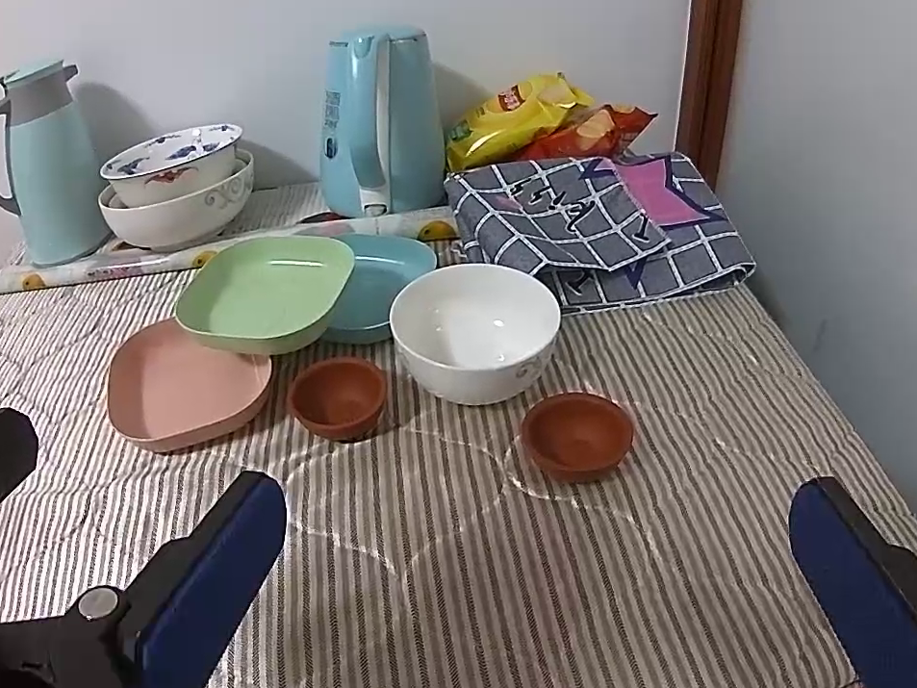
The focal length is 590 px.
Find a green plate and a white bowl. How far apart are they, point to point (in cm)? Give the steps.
Green plate: at (262, 298), depth ≈ 46.5 cm
White bowl: at (475, 333), depth ≈ 46.6 cm
Offset in the image plane ≈ 18.8 cm
Depth offset = 46.6 - 46.5 = 0.1 cm
Straight-line distance = √(offset in the image plane² + depth offset²) = √(18.8² + 0.1²) = 18.8 cm
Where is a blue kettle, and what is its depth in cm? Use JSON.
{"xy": [384, 150], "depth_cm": 57.8}
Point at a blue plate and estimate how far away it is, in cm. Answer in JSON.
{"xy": [390, 264], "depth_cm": 55.4}
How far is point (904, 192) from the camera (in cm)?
47.1
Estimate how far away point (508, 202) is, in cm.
56.3
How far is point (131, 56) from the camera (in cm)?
56.7
